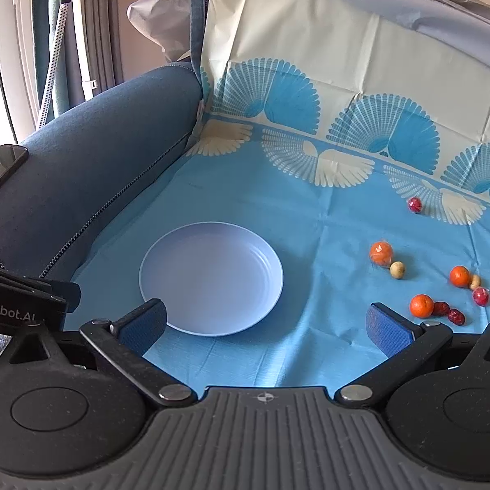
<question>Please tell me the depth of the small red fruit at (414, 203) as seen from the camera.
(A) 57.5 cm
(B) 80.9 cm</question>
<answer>(A) 57.5 cm</answer>
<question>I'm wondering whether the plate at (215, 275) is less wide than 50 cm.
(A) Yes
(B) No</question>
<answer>(A) Yes</answer>
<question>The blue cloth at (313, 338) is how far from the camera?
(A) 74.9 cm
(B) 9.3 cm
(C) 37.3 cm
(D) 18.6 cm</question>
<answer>(C) 37.3 cm</answer>
